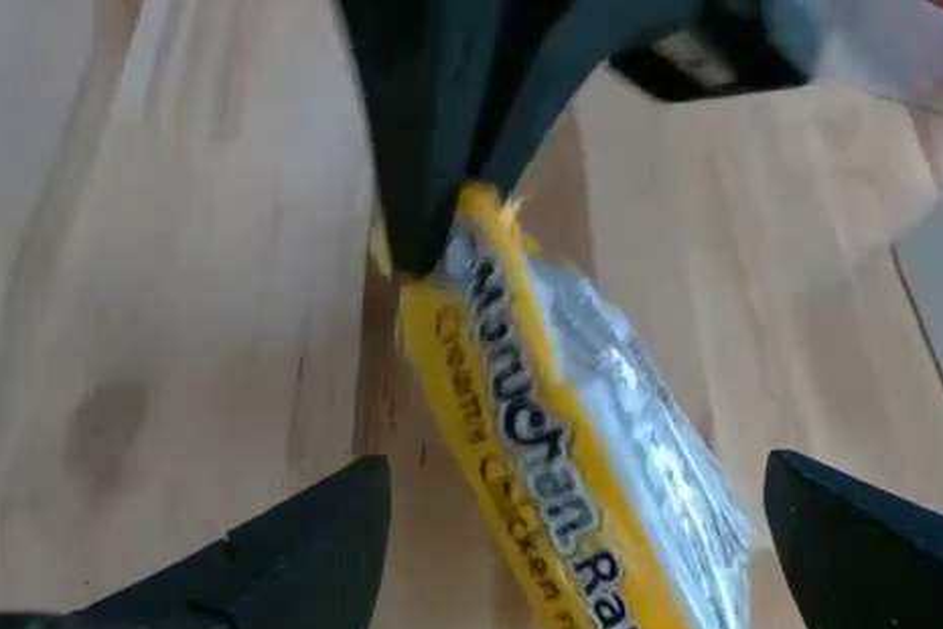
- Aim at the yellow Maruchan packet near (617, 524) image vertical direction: down
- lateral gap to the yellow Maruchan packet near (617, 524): right 0.006 m
